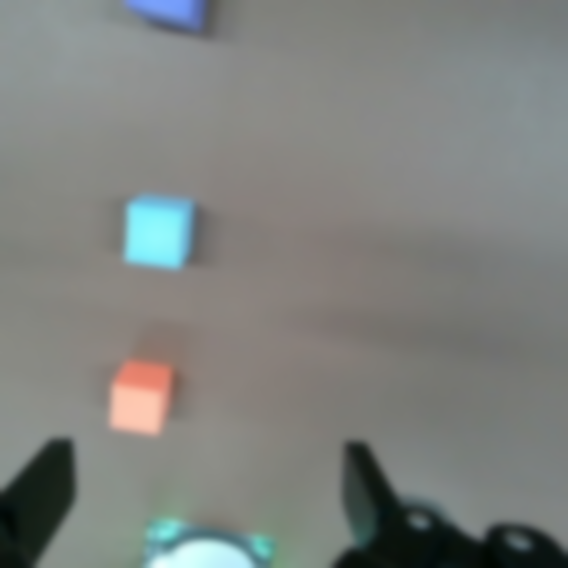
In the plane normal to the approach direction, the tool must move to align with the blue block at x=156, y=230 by 7.5 centimeters left and 8.1 centimeters up.
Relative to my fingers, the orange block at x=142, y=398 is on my left.
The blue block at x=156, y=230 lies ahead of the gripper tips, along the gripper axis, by 31.7 centimeters.
